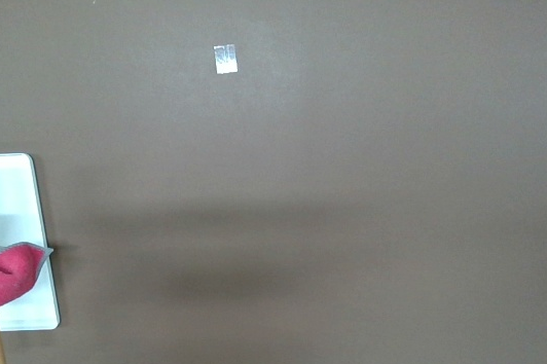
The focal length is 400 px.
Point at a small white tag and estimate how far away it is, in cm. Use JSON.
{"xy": [224, 52], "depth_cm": 47.0}
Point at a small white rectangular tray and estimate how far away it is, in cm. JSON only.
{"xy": [1, 179], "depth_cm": 50.2}
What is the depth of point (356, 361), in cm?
57.5
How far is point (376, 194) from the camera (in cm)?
51.3
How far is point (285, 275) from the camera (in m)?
0.541
